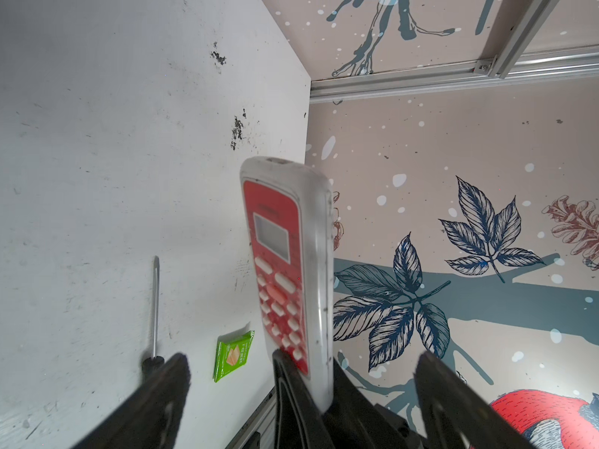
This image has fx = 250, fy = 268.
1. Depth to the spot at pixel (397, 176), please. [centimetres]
61.4 cm
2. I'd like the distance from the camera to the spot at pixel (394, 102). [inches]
24.6 in
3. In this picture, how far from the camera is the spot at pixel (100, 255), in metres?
0.224 m
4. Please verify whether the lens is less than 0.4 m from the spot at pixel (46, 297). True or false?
true
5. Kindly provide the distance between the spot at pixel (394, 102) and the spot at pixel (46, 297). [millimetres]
694 mm
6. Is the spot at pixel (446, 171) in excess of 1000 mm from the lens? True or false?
false
